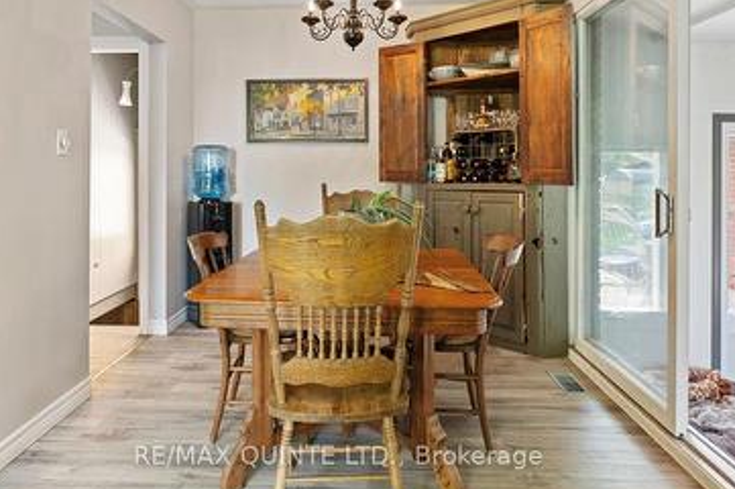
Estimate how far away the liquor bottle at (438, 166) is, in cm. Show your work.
Edge pixels: (437, 148), (438, 182)
True size ≈ 28.0 cm
Size in the image = √((438 - 437)² + (182 - 148)²) = 34 px
Focal length ≈ 560 px
Distance = focal length × true size / size in the image = 560 × 28.0 / 34 = 461.2 cm
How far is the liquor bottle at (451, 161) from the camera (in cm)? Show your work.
Edge pixels: (449, 142), (452, 181)
True size ≈ 31.6 cm
Size in the image = √((452 - 449)² + (181 - 142)²) = 39 px
Distance = focal length × true size / size in the image = 560 × 31.6 / 39 = 453.7 cm
